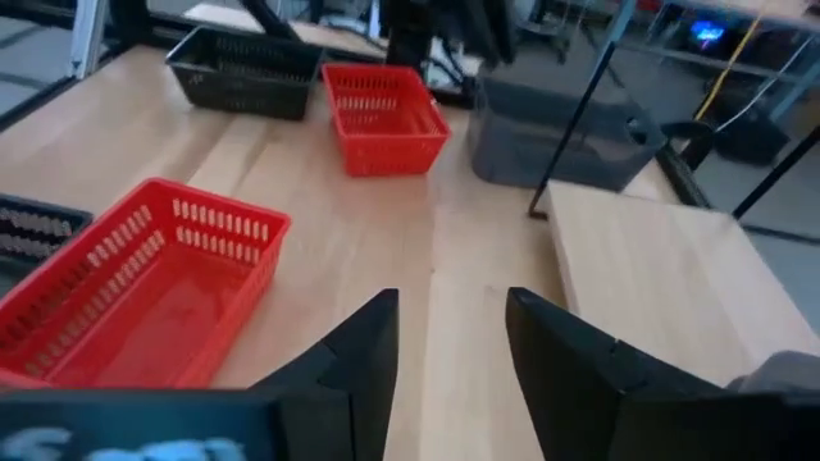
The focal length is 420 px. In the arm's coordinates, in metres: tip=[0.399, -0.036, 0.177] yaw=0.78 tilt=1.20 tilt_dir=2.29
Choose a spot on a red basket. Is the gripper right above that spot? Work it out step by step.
Red basket: pixel (123, 318)
Spot straight below the gripper: below the image
Error right in the image ≈ -0.179 m
Error up in the image ≈ 0.098 m
Image right, in the arm's axes = (cos(yaw), sin(yaw)) = (cos(0.78), sin(0.78)) = (0.711, 0.703)
Image up, in the arm's axes = (-sin(yaw), cos(yaw)) = (-0.703, 0.711)
Move = error right × image right + error up × image up = -0.179 × (0.711, 0.703) + 0.098 × (-0.703, 0.711) = (-0.196, -0.056) m
Goal = tip + move = (0.399, -0.036) + (-0.196, -0.056) = (0.203, -0.092) m
Length of the move = √((-0.196)² + (-0.056)²) = 0.204 m
Lined up (within 0.02 m)? 0.204 ≥ 0.02, so no
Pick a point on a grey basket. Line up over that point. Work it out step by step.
Grey basket: pixel (598, 158)
Spot straight below the gripper: below the image
Error right in the image ≈ 0.198 m
Error up in the image ≈ 0.291 m
Image right, in the arm's axes = (cos(yaw), sin(yaw)) = (cos(0.78), sin(0.78)) = (0.711, 0.703)
Image up, in the arm's axes = (-sin(yaw), cos(yaw)) = (-0.703, 0.711)
Move = error right × image right + error up × image up = 0.198 × (0.711, 0.703) + 0.291 × (-0.703, 0.711) = (-0.064, 0.346) m
Goal = tip + move = (0.399, -0.036) + (-0.064, 0.346) = (0.335, 0.310) m
Length of the move = √((-0.064)² + 0.346²) = 0.352 m
Already lined up (within 0.02 m)? 0.352 ≥ 0.02, so no
